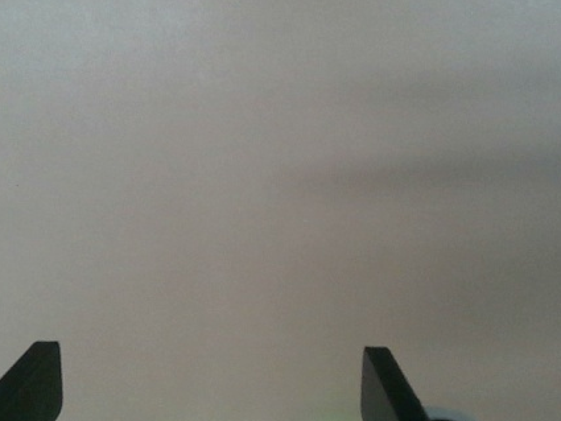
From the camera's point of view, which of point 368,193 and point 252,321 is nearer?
point 368,193

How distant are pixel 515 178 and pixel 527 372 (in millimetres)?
265

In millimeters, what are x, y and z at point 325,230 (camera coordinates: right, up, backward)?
(53, -23, -627)

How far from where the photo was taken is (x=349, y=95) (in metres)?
0.577

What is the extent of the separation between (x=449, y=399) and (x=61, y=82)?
63.4 cm

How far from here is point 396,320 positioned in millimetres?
667

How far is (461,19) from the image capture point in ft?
1.821

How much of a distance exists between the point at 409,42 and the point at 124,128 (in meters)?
0.335

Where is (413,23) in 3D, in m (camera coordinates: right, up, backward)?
(0.144, 0.204, -0.555)

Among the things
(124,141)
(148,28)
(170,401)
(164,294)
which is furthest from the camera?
(170,401)

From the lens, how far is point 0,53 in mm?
549

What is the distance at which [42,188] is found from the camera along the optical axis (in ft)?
1.968

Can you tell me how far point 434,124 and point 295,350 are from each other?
0.332 m

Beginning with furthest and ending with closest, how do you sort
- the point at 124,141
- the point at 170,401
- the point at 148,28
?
the point at 170,401, the point at 124,141, the point at 148,28

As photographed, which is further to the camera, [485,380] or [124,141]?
[485,380]

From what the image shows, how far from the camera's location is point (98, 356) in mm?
674

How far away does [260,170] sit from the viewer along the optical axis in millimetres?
601

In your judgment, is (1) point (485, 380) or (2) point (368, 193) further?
(1) point (485, 380)

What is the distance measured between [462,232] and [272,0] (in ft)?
1.154

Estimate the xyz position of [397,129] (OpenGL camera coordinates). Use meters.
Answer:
(0.133, 0.093, -0.591)

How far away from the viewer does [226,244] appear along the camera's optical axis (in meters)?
0.629

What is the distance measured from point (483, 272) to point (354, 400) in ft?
0.784

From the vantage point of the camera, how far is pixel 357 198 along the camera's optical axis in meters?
0.615
